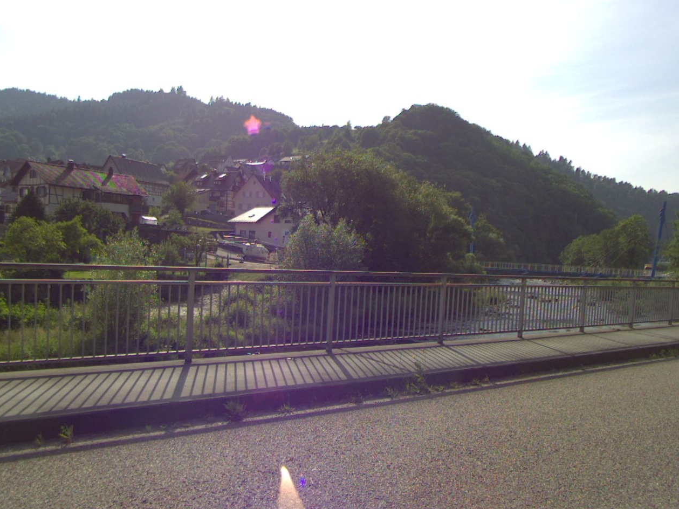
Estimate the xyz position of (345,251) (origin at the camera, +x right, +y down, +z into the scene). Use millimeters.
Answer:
(403, -201, 42500)

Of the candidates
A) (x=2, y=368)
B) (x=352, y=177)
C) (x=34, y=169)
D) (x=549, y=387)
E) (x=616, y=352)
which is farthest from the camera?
(x=34, y=169)

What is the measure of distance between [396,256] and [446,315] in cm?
5560

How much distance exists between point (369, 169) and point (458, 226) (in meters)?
17.2

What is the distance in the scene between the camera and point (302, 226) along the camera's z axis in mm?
43546

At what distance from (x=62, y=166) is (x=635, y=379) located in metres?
75.4

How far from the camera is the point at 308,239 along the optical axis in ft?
150

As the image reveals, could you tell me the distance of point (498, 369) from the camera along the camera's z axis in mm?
8114

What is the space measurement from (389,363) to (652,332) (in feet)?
26.9

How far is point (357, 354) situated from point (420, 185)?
68.5 meters

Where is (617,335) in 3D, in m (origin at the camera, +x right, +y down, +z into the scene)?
(5.64, 1.60, 11.56)

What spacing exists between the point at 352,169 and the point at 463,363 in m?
50.8

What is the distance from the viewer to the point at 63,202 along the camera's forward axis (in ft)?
188

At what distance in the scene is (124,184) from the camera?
74.5m

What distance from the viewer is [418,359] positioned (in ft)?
23.7

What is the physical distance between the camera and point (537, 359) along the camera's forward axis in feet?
29.2

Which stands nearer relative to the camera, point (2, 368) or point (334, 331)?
point (334, 331)

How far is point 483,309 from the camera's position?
1048 cm

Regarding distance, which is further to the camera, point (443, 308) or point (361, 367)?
point (443, 308)

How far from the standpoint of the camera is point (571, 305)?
41.5 feet

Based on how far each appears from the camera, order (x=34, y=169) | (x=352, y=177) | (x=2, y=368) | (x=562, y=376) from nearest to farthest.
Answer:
(x=562, y=376), (x=2, y=368), (x=352, y=177), (x=34, y=169)

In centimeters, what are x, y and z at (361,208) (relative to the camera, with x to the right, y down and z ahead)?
(242, -517, 6382)
